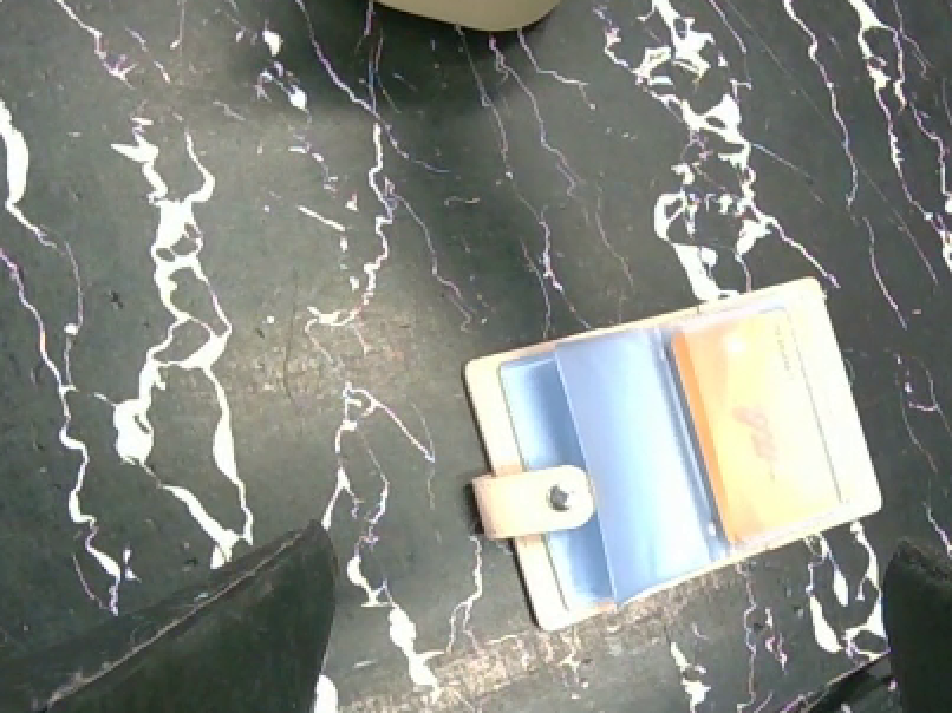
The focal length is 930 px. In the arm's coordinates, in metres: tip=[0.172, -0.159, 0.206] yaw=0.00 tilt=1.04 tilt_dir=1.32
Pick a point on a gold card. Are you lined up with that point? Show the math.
Gold card: pixel (761, 440)
Spot straight below the gripper: (400, 546)
Error right in the image ≈ 0.141 m
Error up in the image ≈ 0.043 m
Image right, in the arm's axes = (cos(yaw), sin(yaw)) = (cos(0.00), sin(0.00)) = (1.000, 0.000)
Image up, in the arm's axes = (-sin(yaw), cos(yaw)) = (0.000, 1.000)
Move = error right * image right + error up * image up = 0.141 * (1.000, 0.000) + 0.043 * (0.000, 1.000) = (0.141, 0.043) m
Target = tip + move = (0.172, -0.159) + (0.141, 0.043) = (0.313, -0.116) m
Length of the move = sqrt(0.141^2 + 0.043^2) = 0.147 m
Lined up (within 0.02 m)? 0.147 >= 0.02, so no
